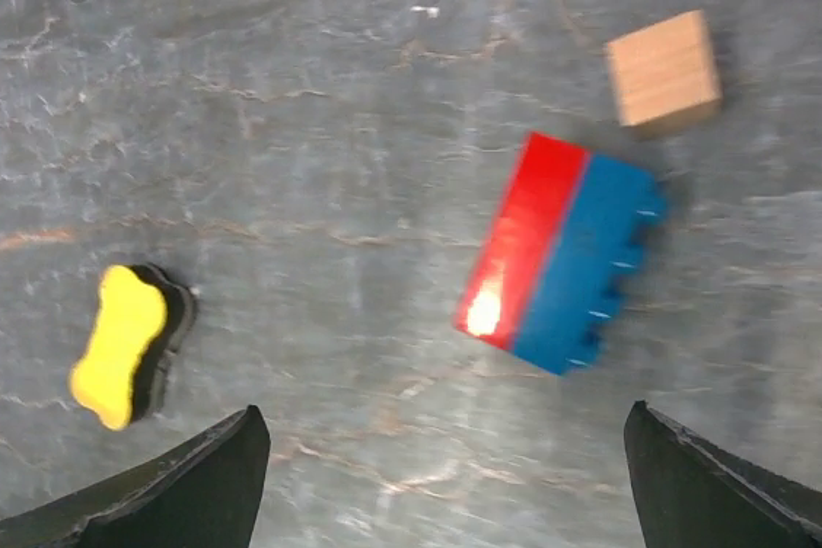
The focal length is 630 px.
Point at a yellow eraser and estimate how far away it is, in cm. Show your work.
Location: (134, 343)
Endpoints: (106, 428), (158, 267)
Span in pixels = √((158 − 106)² + (428 − 267)²) = 169 px
Physical span ≈ 7.7 cm
Depth = focal length × physical span ÷ span in pixels = 630 × 7.7 ÷ 169 = 28.7 cm
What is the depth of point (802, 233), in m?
0.189
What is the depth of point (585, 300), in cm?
18.6
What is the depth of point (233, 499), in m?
0.125
